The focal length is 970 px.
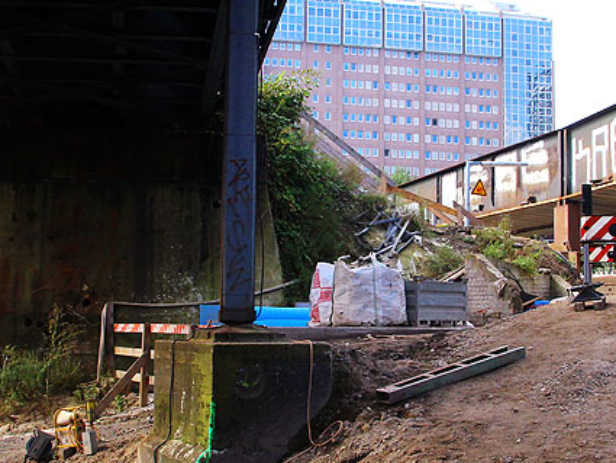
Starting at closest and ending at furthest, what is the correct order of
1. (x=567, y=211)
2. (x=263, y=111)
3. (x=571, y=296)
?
(x=571, y=296) < (x=263, y=111) < (x=567, y=211)

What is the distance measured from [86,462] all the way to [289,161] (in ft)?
37.4

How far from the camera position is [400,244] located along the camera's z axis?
21.8 meters

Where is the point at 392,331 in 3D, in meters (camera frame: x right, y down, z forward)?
(1.08, 1.28, 12.30)

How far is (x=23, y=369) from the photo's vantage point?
1645cm

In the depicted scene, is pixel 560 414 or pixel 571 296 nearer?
pixel 560 414

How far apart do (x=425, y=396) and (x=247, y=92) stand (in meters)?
3.66

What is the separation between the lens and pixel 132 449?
10.8 metres

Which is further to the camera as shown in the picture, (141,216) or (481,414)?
(141,216)

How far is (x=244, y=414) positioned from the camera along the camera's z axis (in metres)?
8.82

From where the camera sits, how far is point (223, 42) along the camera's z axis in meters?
13.9

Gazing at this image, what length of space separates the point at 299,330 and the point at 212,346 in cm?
253

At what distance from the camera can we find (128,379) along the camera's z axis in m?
13.6

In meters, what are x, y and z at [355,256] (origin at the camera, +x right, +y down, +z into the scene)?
(1.08, 0.56, 21.62)

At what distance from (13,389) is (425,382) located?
9567 mm

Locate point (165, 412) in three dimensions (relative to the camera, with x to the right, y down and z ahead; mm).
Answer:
(-1432, 1832, 9780)

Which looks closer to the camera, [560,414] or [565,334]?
[560,414]

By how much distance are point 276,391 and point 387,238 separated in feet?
43.5

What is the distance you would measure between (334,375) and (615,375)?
106 inches

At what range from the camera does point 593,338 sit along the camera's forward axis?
385 inches

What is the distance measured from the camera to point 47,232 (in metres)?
17.8

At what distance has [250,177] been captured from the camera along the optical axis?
9.97 meters

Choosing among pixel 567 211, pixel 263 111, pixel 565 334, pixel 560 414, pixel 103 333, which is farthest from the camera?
pixel 567 211
